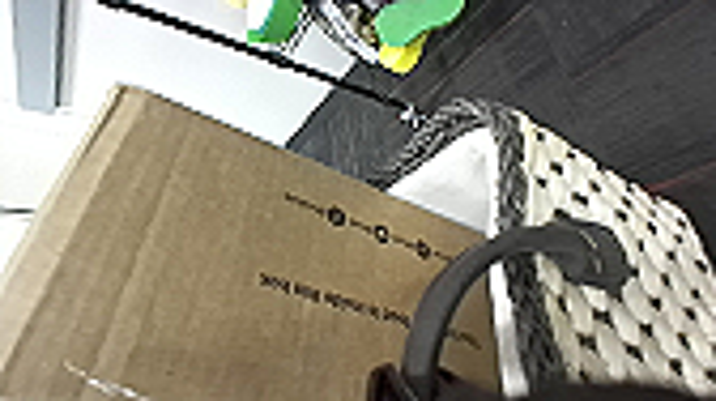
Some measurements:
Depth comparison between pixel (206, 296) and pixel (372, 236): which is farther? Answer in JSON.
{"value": "pixel (372, 236)"}
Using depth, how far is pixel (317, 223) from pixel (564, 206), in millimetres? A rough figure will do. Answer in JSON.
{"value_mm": 121}
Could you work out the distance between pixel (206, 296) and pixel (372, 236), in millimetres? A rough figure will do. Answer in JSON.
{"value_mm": 87}
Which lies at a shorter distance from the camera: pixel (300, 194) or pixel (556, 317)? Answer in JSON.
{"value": "pixel (556, 317)"}
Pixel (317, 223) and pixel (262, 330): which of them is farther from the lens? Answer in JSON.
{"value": "pixel (317, 223)"}
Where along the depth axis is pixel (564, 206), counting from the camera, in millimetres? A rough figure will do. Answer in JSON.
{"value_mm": 181}
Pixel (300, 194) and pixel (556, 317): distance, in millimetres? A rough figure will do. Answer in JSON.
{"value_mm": 125}
